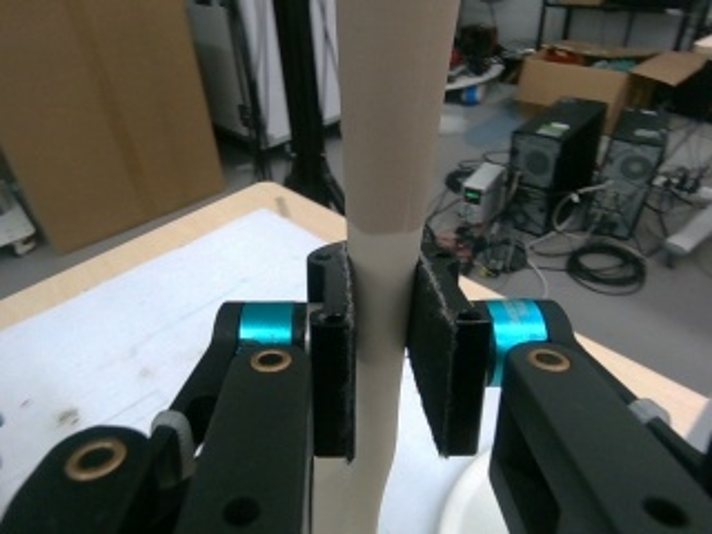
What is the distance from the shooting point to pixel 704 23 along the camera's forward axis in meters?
2.474

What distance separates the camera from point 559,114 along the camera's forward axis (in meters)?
1.679

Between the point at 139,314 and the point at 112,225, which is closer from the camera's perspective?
the point at 139,314

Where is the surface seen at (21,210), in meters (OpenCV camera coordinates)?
(-1.346, -0.228, 1.859)

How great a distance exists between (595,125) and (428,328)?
72.23 inches

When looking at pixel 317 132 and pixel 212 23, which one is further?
pixel 212 23

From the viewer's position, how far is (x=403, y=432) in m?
0.389

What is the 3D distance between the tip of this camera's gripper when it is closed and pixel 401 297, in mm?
19

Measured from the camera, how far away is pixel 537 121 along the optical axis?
1.649 metres

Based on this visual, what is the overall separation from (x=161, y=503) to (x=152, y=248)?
64.5 cm

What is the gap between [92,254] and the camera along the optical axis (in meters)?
1.757

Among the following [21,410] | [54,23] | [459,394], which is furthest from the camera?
[54,23]

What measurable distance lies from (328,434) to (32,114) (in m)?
1.853

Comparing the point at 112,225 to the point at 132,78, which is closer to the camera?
the point at 132,78

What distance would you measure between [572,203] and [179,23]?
59.61 inches

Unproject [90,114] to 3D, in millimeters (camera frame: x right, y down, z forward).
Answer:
(-927, -532, 1628)

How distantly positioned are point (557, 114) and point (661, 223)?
0.539 m

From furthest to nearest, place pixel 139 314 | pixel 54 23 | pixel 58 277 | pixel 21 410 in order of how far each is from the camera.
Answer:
pixel 54 23
pixel 58 277
pixel 139 314
pixel 21 410

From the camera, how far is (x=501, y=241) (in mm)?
1661

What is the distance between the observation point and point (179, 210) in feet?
6.643

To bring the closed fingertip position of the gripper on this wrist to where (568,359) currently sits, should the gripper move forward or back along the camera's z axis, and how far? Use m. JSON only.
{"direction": "back", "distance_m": 0.045}

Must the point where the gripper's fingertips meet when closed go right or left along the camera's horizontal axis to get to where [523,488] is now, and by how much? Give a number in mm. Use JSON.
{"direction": "right", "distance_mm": 21}

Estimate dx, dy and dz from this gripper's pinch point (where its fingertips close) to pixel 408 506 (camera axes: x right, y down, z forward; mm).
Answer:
(34, 162, 228)

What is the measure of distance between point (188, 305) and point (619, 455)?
52.6cm

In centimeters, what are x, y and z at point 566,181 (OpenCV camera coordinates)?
(70.2, -28.7, 165.8)

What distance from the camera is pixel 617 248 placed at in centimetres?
162.5

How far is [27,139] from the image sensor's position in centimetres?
153.3
